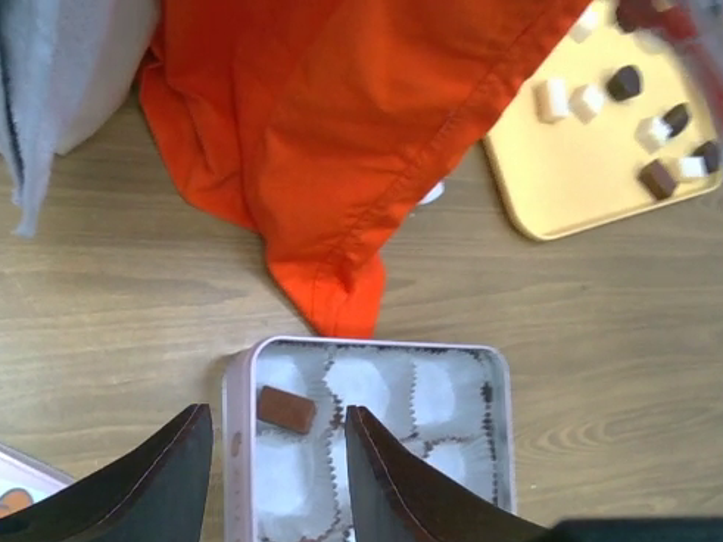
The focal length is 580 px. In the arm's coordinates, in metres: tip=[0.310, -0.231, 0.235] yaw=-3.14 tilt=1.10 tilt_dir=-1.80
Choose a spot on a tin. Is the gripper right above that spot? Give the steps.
Tin: pixel (234, 489)
Where the gripper would land: (144, 438)
Error right in the image ≈ 0.050 m
Error up in the image ≈ -0.030 m
Image right, in the arm's axes = (cos(yaw), sin(yaw)) = (cos(-3.14), sin(-3.14)) = (-1.000, -0.002)
Image up, in the arm's axes = (-sin(yaw), cos(yaw)) = (0.002, -1.000)
Move = error right × image right + error up × image up = 0.050 × (-1.000, -0.002) + (-0.030) × (0.002, -1.000) = (-0.050, 0.030) m
Target = tip + move = (0.310, -0.231) + (-0.050, 0.030) = (0.260, -0.201) m
Distance to move = √((-0.050)² + 0.030²) = 0.058 m
Lined up (within 0.02 m)? 0.058 ≥ 0.02, so no
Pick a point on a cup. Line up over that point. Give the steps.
Cup: pixel (301, 436)
Where the gripper would land: (144, 438)
Error right in the image ≈ 0.091 m
Error up in the image ≈ 0.001 m
Image right, in the arm's axes = (cos(yaw), sin(yaw)) = (cos(-3.14), sin(-3.14)) = (-1.000, -0.002)
Image up, in the arm's axes = (-sin(yaw), cos(yaw)) = (0.002, -1.000)
Move = error right × image right + error up × image up = 0.091 × (-1.000, -0.002) + 0.001 × (0.002, -1.000) = (-0.091, -0.001) m
Target = tip + move = (0.310, -0.231) + (-0.091, -0.001) = (0.219, -0.232) m
Distance to move = √((-0.091)² + (-0.001)²) = 0.091 m
Lined up before moving (within 0.02 m)? 0.091 ≥ 0.02, so no
